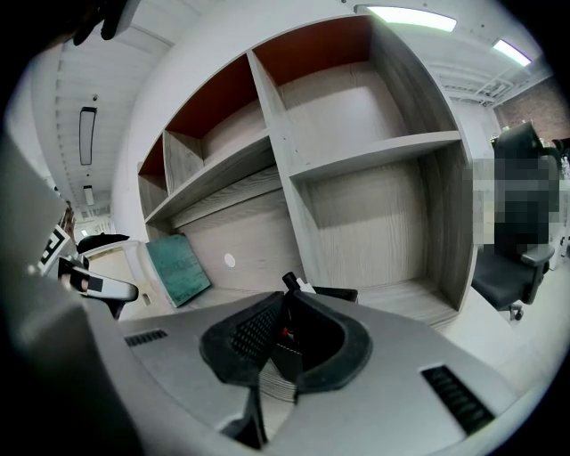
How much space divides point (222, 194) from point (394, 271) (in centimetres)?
48.2

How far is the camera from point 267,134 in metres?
0.16

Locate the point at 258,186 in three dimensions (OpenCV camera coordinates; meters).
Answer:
(-0.074, -0.097, 0.313)

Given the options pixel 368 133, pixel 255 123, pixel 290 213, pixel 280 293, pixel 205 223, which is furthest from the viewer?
pixel 205 223

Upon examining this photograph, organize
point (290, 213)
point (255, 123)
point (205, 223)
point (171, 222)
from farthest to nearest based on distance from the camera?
point (171, 222), point (205, 223), point (255, 123), point (290, 213)

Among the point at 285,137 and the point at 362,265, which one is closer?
the point at 285,137

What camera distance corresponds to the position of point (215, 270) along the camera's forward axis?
45.9cm

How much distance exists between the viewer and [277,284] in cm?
36.8

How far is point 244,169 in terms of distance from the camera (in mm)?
265

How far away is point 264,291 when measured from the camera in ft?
1.29

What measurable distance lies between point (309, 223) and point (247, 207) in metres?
0.20

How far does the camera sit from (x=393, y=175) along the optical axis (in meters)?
0.22

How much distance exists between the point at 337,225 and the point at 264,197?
187mm

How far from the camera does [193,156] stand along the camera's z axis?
34.1 cm

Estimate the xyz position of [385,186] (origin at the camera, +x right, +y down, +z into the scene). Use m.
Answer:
(0.195, -0.081, 0.234)

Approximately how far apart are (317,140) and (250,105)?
223mm

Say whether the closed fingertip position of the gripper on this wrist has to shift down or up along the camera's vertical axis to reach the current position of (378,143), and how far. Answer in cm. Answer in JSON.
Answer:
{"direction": "up", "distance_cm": 14.7}

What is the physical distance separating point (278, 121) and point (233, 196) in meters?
0.23

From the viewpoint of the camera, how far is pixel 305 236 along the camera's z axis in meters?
0.18

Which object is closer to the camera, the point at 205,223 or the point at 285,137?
the point at 285,137

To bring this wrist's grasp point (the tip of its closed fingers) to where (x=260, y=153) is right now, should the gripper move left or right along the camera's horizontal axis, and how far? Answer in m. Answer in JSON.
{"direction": "left", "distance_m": 0.043}

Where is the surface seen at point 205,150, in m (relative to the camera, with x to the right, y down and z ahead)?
(-0.278, -0.250, 0.368)

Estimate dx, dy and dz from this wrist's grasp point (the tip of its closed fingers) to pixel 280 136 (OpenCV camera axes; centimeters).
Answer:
(-0.6, -17.8, 6.0)

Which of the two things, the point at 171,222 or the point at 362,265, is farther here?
the point at 171,222

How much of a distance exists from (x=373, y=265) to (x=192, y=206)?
1.869ft

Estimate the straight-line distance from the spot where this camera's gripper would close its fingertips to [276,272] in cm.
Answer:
26.7

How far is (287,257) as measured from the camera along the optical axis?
0.34m
